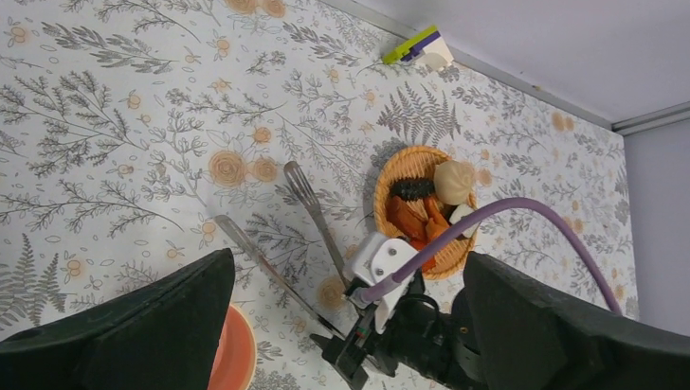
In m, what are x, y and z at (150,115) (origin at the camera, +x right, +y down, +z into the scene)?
(-0.190, -0.077, 0.404)

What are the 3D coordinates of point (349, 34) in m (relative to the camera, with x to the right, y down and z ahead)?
(0.006, -0.213, 0.548)

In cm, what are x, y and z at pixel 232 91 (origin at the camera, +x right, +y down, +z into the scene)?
(-12.2, -11.3, 45.1)

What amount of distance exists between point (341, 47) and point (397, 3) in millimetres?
116

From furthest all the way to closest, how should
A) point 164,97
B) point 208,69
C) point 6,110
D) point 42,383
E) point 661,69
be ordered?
point 661,69, point 208,69, point 164,97, point 6,110, point 42,383

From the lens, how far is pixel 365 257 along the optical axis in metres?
0.306

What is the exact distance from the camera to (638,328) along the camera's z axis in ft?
0.243

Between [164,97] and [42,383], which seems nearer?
[42,383]

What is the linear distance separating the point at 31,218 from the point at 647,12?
774 mm

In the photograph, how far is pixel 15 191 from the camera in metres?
0.340

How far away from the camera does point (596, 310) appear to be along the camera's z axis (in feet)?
0.282

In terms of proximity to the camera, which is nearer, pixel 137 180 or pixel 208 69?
pixel 137 180

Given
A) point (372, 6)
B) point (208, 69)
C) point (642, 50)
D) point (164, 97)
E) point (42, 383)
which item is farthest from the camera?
point (642, 50)

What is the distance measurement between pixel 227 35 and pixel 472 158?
1.276ft

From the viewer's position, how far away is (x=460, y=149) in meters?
0.619

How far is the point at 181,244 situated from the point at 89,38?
21.1 cm

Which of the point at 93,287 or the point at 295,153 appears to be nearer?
the point at 93,287

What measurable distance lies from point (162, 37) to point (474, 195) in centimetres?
43.7

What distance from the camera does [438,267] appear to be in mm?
532

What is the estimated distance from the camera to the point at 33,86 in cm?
36.0

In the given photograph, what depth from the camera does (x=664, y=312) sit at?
2.611 ft

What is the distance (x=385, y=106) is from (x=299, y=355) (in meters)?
0.335

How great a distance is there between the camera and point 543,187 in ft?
2.339
